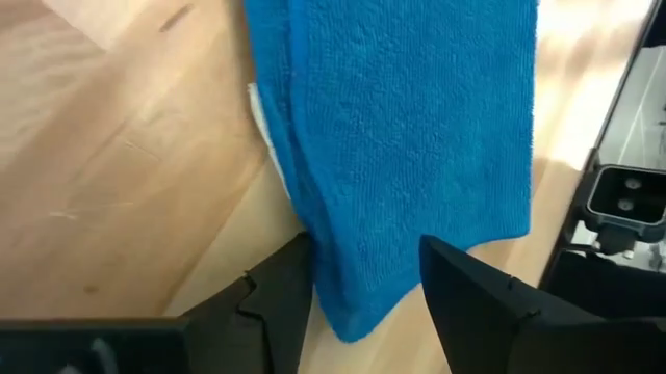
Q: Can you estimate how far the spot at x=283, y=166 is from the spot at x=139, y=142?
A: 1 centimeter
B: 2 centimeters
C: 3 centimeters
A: C
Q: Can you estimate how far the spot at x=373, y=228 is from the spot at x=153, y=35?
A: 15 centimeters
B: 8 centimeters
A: B
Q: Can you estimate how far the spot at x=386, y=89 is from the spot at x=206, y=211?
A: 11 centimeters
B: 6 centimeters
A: B
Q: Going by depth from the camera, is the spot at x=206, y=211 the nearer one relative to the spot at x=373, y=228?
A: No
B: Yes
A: B
